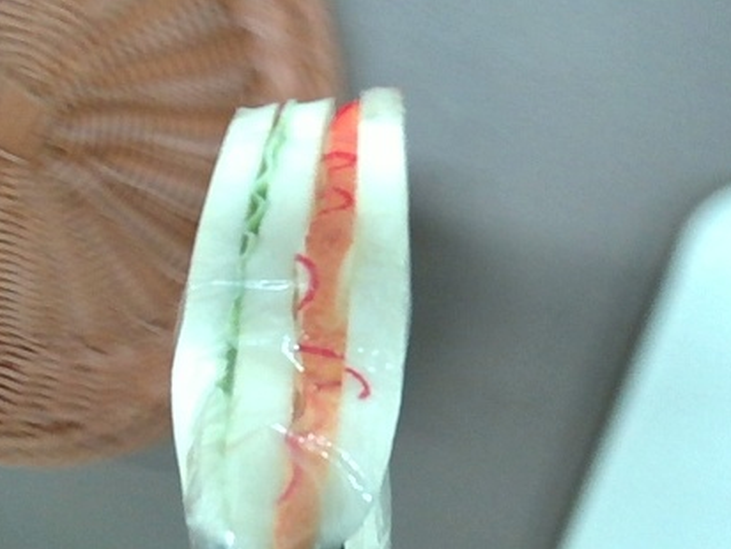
Am I right that the spot at (464, 284) is closer to the camera than the sandwich at (296, 332), or not?
Answer: no
For this image, is the spot at (528, 181) less than 0.6 meters away from the camera?
Answer: yes
what is distance of the spot at (271, 186) to the camera
Round it.
Answer: roughly 0.17 meters
